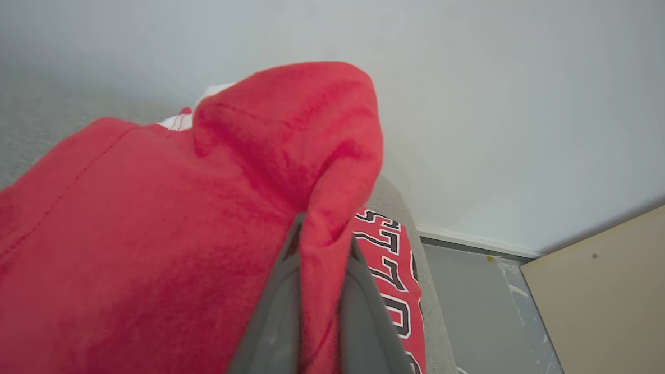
Q: How far is it from point (541, 21) over to point (218, 35)? I need it in centimetres.
A: About 37.8 cm.
Q: Check: point (427, 61) nearer than 80 cm to camera?
A: Yep.
Q: Of point (565, 126) and point (218, 35), which is a longer way from the camera?
A: Point (565, 126).
Q: Quick check: how far is point (427, 61) from point (379, 219)? I need it in centimetres.
A: About 22.8 cm.
